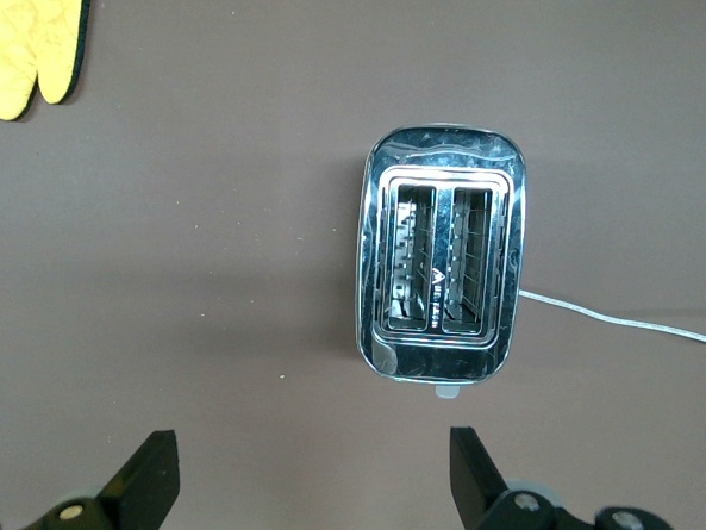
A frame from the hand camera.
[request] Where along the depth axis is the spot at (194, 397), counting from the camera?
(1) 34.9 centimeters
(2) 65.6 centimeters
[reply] 2
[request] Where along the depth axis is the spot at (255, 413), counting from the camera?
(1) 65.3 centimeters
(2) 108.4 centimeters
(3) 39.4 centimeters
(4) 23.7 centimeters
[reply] 1
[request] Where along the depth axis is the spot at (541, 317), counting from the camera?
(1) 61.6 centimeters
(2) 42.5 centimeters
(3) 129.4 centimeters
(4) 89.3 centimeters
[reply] 1
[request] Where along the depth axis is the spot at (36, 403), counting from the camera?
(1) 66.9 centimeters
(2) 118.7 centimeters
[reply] 1
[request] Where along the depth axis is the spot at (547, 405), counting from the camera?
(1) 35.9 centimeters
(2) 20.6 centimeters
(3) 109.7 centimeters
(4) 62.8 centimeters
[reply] 4
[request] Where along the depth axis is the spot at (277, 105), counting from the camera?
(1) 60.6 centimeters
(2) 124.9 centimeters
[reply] 1
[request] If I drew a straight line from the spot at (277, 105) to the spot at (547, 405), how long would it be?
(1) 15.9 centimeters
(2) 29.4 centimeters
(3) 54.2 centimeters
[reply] 3
